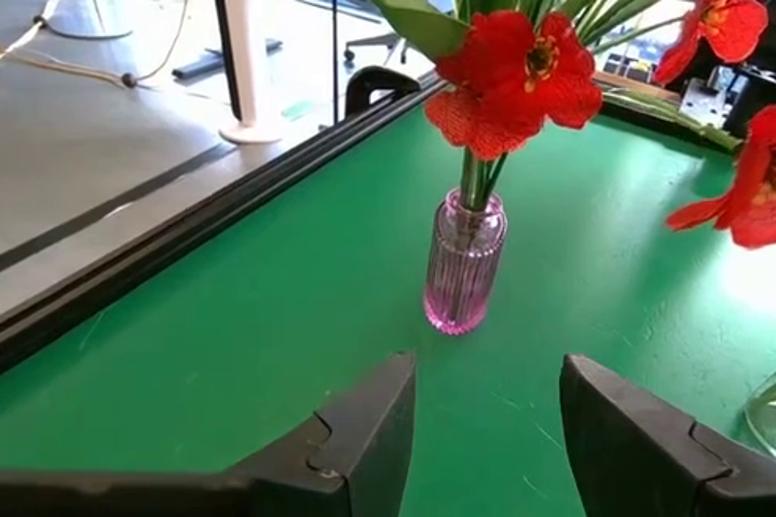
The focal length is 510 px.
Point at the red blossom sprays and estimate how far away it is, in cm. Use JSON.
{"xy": [517, 71], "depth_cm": 12.1}
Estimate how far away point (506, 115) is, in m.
0.131
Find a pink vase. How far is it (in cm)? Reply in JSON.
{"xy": [462, 269], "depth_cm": 29.8}
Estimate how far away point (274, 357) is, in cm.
29.8
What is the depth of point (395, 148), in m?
0.507
